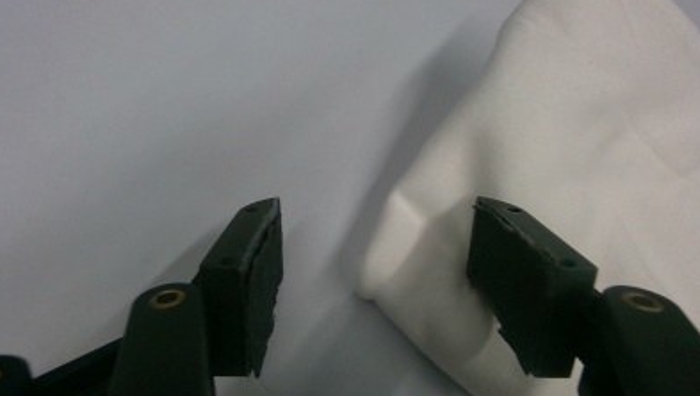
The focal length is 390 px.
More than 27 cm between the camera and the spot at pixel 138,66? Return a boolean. False
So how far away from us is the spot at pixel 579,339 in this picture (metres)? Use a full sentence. Seen from the camera, the spot at pixel 579,339 lies at a depth of 0.064 m.
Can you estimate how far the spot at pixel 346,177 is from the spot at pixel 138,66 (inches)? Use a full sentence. The estimated distance from the spot at pixel 346,177 to the spot at pixel 138,66 is 3.3 in.
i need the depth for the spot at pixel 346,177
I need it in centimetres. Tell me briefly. The depth of the spot at pixel 346,177 is 13.1 cm.
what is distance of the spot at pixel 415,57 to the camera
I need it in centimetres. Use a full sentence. In camera coordinates, the spot at pixel 415,57 has a depth of 16.6 cm.
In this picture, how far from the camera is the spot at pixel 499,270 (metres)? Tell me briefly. The depth of the spot at pixel 499,270 is 0.078 m.
